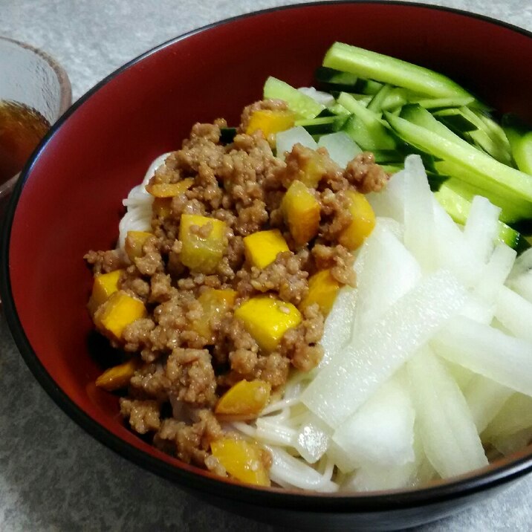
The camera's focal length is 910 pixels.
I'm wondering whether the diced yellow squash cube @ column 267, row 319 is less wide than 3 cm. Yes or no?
Yes.

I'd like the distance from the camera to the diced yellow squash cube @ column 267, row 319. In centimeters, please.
Approximately 24.2 cm.

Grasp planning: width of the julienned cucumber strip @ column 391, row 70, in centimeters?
Approximately 0.8 cm.

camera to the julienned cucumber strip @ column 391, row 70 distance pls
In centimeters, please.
Approximately 30.0 cm.

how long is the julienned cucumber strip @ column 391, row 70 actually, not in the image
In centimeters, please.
Approximately 4.9 cm.

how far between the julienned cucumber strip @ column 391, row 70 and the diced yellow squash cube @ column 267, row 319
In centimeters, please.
Approximately 10.6 cm.

